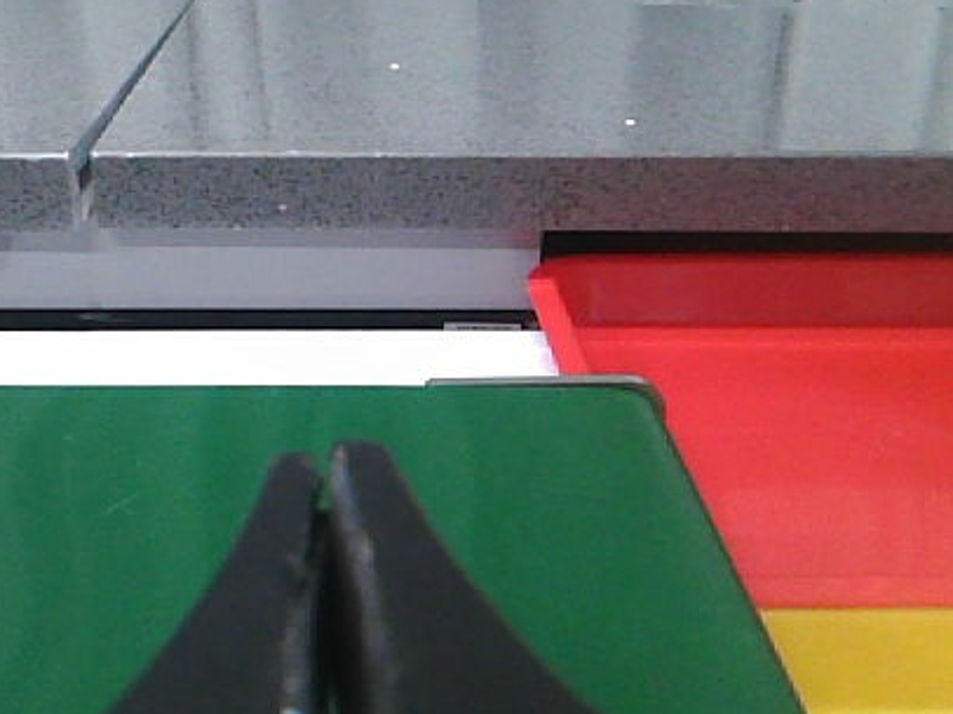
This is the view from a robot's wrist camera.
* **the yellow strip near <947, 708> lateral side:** right
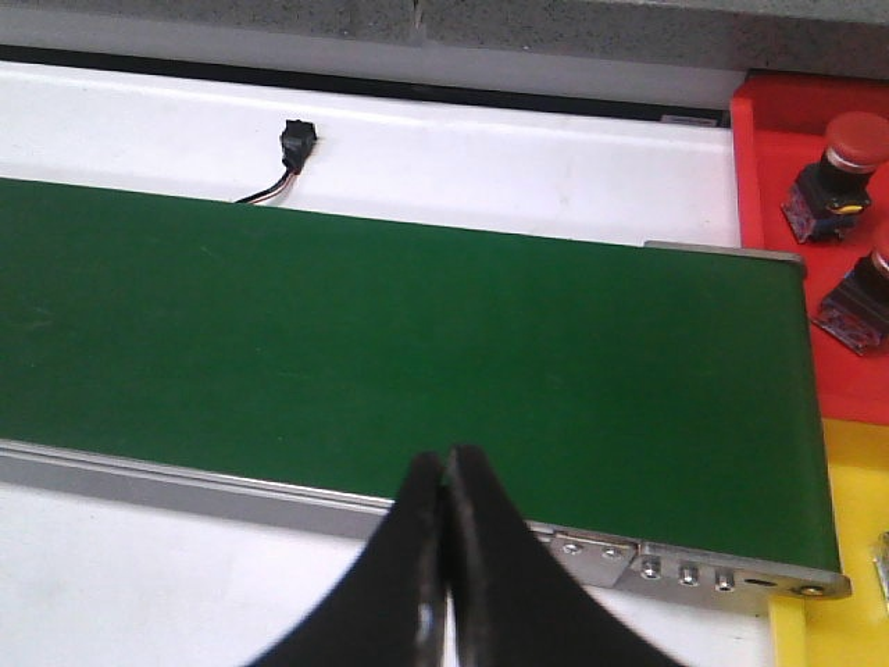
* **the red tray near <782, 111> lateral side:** right
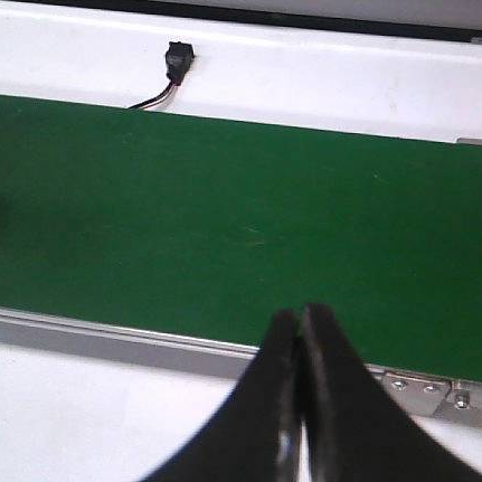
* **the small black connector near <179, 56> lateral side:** left
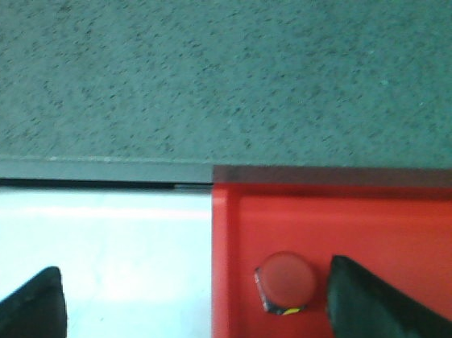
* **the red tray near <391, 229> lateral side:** right
